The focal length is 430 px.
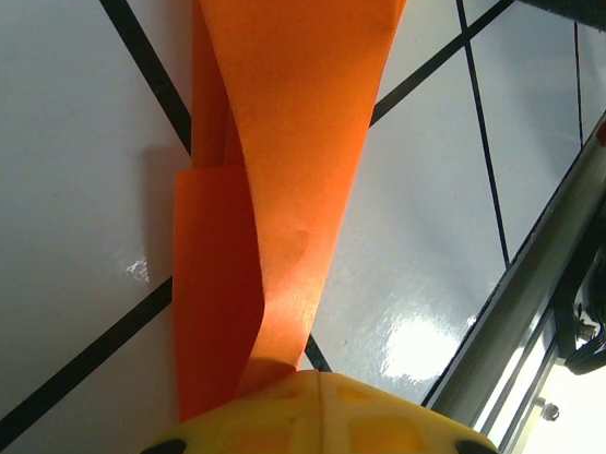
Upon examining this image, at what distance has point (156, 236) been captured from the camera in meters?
0.08

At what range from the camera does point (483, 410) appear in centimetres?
19.1

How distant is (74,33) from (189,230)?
0.115 feet

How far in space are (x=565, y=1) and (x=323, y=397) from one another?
7.7 cm

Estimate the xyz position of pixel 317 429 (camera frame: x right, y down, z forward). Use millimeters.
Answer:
(2, 31, 66)

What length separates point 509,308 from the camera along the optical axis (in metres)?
0.20

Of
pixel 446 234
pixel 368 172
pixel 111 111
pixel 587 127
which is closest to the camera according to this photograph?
pixel 111 111

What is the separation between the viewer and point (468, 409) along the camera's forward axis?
0.18 meters

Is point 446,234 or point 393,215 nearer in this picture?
point 393,215

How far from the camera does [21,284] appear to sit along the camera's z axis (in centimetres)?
6.3

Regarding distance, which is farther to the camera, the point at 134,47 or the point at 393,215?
the point at 393,215

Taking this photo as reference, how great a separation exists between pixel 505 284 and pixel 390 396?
133 mm

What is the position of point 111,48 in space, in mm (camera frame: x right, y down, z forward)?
(-30, -28, 67)

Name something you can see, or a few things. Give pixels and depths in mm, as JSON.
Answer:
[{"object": "paper plane", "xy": [287, 168], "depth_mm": 82}, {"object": "aluminium rail", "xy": [530, 289], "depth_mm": 214}]

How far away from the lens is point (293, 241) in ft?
0.27

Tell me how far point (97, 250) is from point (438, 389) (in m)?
0.13

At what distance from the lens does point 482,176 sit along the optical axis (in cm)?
15.8

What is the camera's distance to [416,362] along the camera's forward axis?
14.4 cm
